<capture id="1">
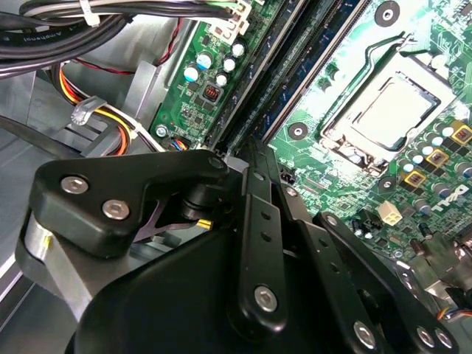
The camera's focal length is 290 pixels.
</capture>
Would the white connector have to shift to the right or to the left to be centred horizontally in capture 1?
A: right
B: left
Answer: B
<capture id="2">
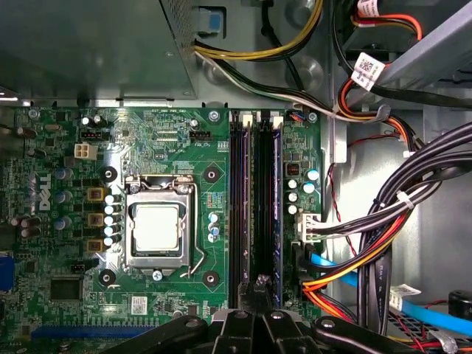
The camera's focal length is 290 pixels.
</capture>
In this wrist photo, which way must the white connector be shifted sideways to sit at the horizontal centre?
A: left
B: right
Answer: B
